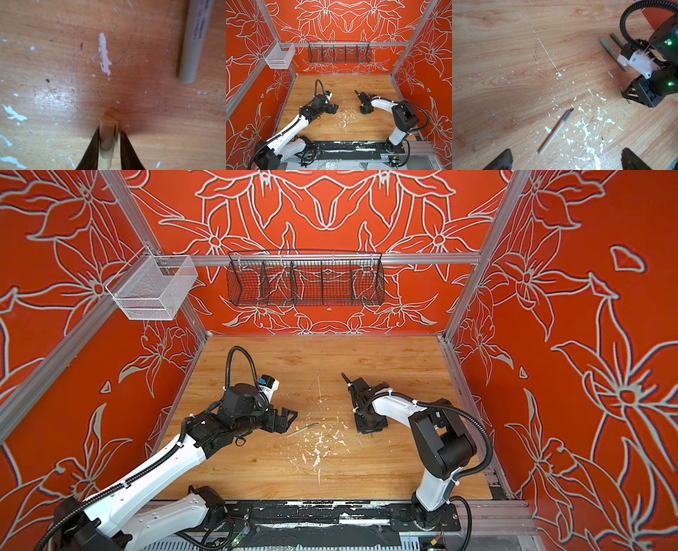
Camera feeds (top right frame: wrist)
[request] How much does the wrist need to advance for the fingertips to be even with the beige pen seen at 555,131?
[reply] About 5.1 in.
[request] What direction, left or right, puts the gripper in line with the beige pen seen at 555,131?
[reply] Left.
